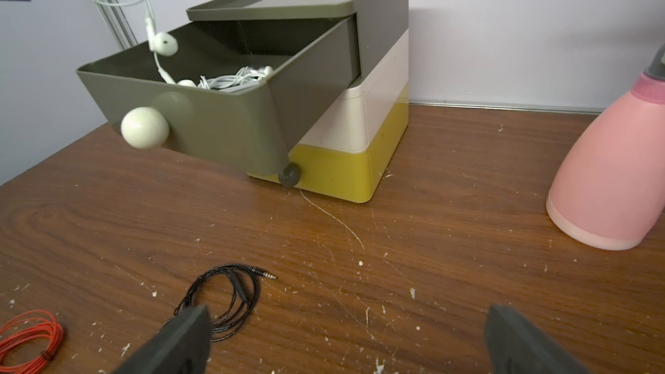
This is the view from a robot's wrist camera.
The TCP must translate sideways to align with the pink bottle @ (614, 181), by 24 centimetres to the right.
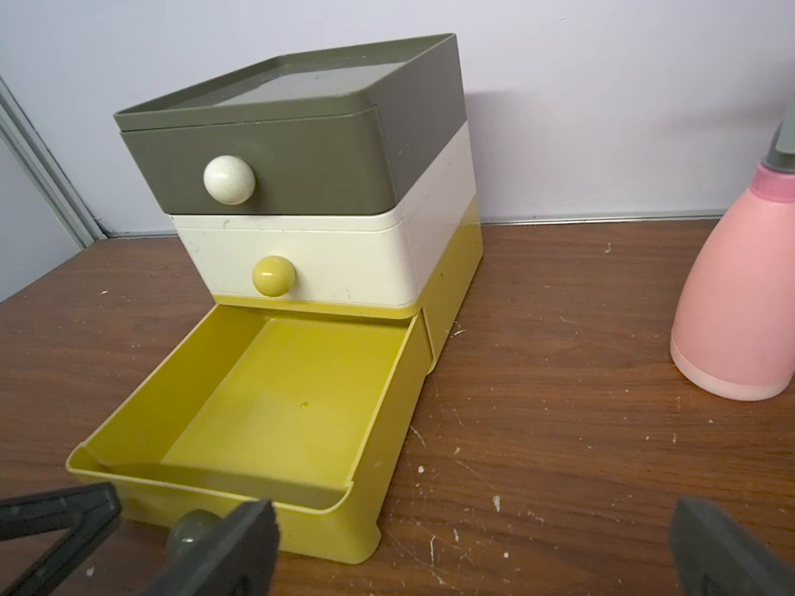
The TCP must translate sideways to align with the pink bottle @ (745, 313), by 18 centimetres to the right.
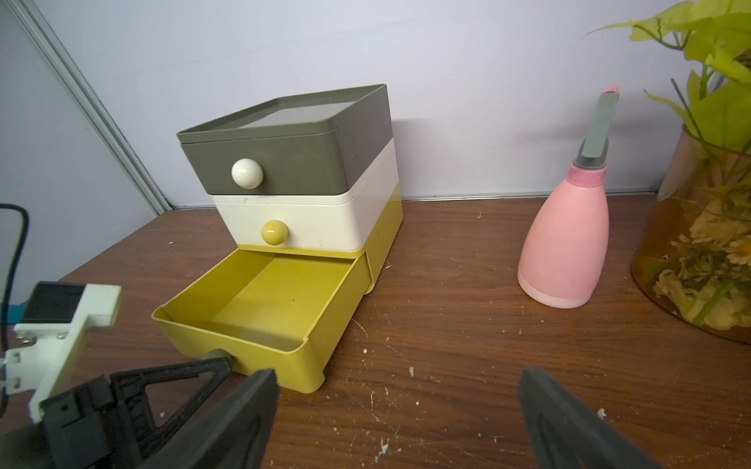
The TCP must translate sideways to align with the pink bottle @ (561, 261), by 18 centimetres to the right.
